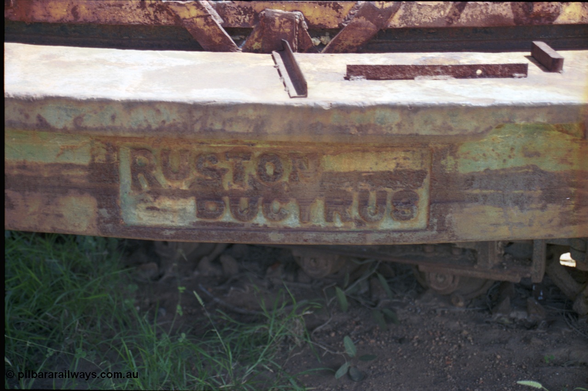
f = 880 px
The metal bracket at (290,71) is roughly 0.07 meters across.
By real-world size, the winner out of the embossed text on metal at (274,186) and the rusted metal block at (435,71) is the embossed text on metal.
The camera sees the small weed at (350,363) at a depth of 3.52 meters.
